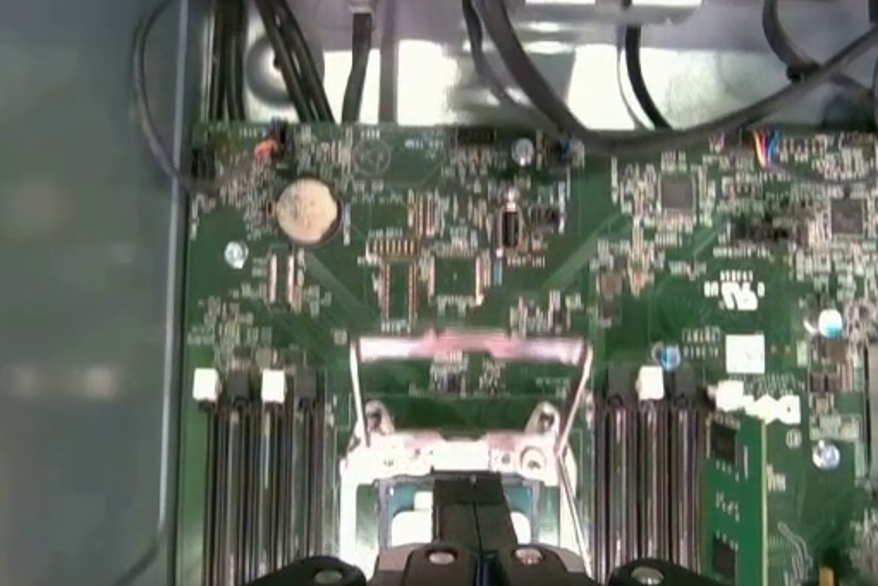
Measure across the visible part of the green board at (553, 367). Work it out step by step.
Actual span: about 22.4 cm
Edges: (186, 363), (865, 372)
Span in the image = sqrt((865 - 186)^2 + (372 - 363)^2) = 679 px
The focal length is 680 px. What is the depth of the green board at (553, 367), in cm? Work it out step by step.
Depth = focal length * actual span / span in the image = 680 * 22.4 / 679 = 22.4 cm
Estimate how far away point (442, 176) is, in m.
0.228
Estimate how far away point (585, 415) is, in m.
0.221
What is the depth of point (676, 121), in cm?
24.2
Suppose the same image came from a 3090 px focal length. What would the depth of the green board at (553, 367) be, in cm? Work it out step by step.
Depth = focal length * actual span / span in the image = 3090 * 22.4 / 679 = 101.9 cm
